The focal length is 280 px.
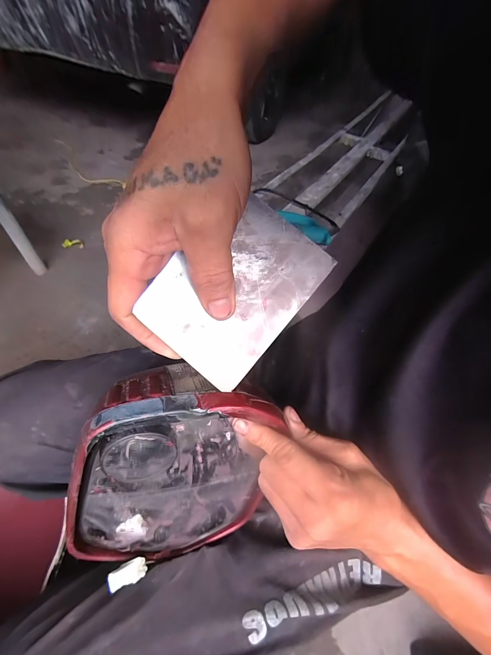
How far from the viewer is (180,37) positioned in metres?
1.111

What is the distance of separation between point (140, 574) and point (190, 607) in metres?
0.052

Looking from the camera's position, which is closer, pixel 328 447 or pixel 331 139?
pixel 328 447

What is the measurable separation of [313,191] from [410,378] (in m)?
0.771

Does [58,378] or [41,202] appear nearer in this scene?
[58,378]

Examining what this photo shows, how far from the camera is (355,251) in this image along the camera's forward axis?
1210mm

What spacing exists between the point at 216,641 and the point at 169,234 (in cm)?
32.1

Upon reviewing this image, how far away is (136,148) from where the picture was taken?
6.250 ft

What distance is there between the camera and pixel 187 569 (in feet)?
0.822

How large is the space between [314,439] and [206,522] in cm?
14.3

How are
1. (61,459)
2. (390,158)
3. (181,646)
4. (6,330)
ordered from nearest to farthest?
(181,646), (61,459), (6,330), (390,158)

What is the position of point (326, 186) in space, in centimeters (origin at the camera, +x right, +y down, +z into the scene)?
(24.1, -41.5, 87.9)

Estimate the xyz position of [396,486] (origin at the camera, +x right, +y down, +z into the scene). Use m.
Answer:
(0.120, 0.128, 0.217)

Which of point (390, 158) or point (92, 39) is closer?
point (390, 158)

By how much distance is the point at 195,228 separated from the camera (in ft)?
0.461

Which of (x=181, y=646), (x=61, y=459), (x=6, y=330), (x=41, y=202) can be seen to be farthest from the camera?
(x=41, y=202)

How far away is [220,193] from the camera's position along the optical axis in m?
0.137

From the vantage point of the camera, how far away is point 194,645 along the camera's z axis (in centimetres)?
21.2

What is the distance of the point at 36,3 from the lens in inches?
46.12

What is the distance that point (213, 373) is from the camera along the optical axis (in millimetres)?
196

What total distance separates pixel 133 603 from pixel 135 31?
1647 mm

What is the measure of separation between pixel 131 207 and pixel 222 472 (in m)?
0.218

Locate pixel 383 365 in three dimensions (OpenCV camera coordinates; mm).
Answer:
(112, 33, 229)
